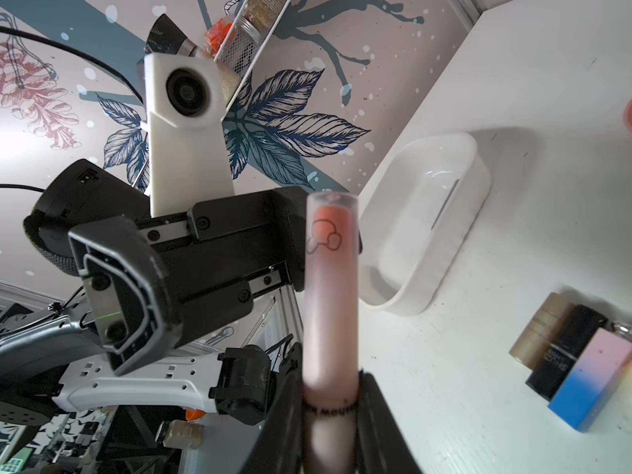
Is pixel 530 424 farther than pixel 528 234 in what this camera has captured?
No

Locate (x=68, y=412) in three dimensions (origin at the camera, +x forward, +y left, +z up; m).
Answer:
(0.357, 0.315, -0.209)

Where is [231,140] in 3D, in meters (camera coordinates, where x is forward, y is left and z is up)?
(0.585, 0.182, 0.196)

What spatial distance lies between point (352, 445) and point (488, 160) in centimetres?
39.4

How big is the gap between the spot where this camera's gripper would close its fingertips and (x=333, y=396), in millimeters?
15

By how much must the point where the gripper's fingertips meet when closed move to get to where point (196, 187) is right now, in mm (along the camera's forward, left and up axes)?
(62, 74, 77)

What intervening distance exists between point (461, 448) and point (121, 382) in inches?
16.08

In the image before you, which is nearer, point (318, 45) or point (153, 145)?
point (153, 145)

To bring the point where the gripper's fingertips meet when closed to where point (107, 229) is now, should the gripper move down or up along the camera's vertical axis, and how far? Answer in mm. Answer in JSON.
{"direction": "up", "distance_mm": 53}

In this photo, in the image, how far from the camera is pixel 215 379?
38.3 cm

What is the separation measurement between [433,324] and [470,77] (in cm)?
42.1

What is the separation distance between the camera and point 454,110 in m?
0.465

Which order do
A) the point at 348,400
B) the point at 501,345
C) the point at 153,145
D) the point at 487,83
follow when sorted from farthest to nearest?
the point at 487,83
the point at 501,345
the point at 153,145
the point at 348,400

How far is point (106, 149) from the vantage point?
54.6 cm

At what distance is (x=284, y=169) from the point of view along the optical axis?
63.1 centimetres

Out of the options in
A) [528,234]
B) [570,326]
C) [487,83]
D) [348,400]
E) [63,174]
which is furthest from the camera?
[487,83]

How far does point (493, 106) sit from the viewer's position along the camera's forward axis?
15.40 inches

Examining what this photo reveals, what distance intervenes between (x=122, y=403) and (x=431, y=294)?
1.390 ft

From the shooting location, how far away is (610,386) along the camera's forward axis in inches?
7.00

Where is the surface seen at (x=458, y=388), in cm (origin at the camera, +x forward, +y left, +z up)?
(27.1, -14.8, -14.6)

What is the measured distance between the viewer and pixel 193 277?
0.153 m

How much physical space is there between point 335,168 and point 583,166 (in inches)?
18.24

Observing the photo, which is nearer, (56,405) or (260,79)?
(56,405)

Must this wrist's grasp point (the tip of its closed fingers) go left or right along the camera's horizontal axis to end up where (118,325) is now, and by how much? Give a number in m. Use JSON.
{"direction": "left", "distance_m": 0.091}

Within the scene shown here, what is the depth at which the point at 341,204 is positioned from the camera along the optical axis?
0.091 m

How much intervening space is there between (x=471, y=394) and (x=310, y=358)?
0.257 m

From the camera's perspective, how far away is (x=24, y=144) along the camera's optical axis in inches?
20.26
